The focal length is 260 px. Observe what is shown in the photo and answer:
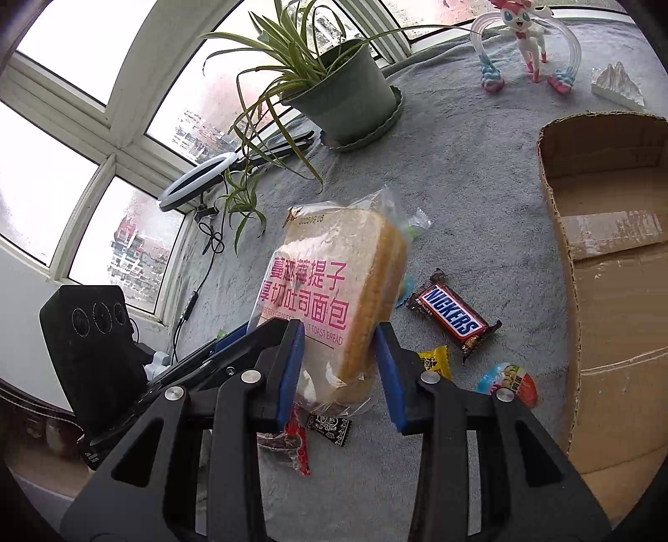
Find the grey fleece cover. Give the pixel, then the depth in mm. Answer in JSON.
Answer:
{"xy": [479, 200], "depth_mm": 204}

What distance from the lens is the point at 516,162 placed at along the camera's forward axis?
189 millimetres

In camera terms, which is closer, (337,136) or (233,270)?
(337,136)

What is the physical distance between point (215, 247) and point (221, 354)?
47.1 cm

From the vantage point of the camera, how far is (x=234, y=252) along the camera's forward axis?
456mm

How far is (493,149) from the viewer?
20.9cm

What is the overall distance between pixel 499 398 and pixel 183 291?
26.47 inches

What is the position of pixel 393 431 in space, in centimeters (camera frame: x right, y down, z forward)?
(4.7, 13.8, 17.4)

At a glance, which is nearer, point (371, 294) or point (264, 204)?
point (371, 294)

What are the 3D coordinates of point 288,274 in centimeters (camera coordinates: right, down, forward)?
(-2.5, 0.6, 13.6)

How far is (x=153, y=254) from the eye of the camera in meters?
0.65

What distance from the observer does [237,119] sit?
0.32 metres

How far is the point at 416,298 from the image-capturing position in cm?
20.0

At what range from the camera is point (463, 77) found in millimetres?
269

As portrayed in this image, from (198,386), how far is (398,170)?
28.3cm

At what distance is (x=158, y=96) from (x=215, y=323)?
571mm

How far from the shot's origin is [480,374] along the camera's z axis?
0.15 meters

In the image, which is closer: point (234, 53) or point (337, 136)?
point (337, 136)
